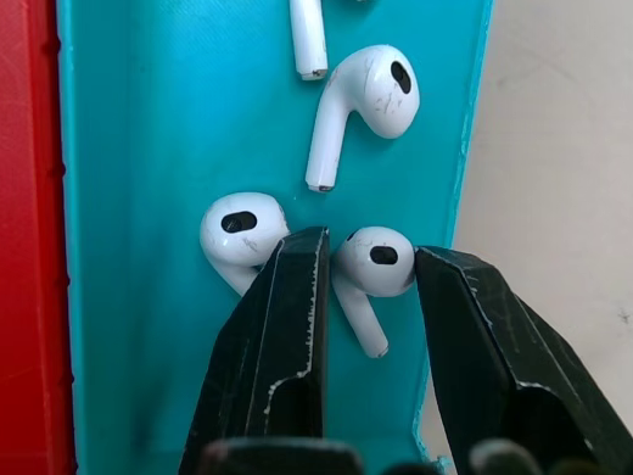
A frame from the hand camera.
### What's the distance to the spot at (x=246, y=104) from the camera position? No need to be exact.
0.10 m

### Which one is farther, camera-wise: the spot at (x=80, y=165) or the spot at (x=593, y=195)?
The spot at (x=593, y=195)

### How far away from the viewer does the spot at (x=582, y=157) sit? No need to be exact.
0.11 m

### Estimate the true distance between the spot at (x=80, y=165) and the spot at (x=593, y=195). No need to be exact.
0.11 m

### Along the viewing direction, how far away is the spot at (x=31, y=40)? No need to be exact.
0.07 m

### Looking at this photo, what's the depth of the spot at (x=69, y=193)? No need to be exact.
0.07 m

